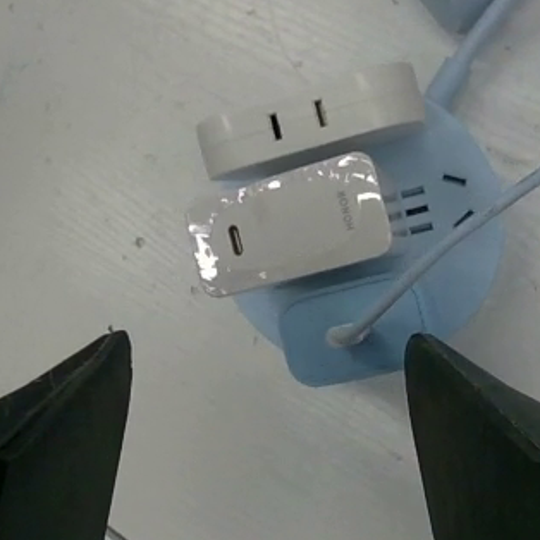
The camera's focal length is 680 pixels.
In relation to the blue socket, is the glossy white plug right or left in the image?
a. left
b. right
a
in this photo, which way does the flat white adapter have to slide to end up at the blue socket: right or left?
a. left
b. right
b
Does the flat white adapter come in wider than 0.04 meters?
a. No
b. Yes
a
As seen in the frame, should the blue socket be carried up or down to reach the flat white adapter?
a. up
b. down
a
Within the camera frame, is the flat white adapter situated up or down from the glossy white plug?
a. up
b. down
a
